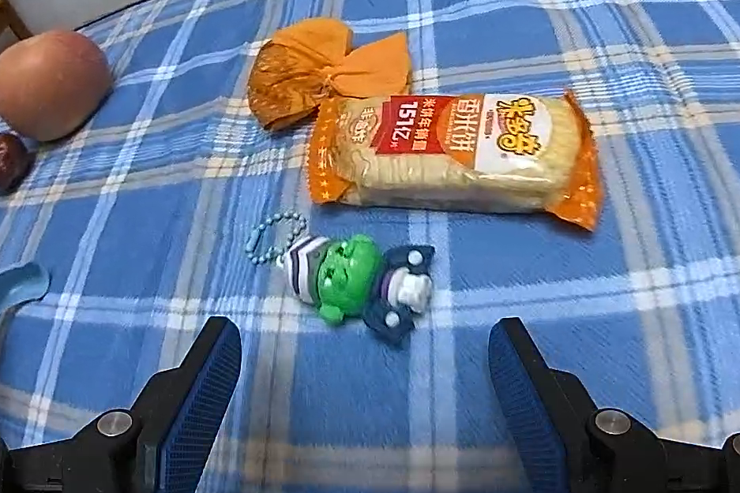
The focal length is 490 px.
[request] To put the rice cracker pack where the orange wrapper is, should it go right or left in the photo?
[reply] Left
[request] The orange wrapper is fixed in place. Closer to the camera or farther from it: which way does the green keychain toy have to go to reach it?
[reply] Farther
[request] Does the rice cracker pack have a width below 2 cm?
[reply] No
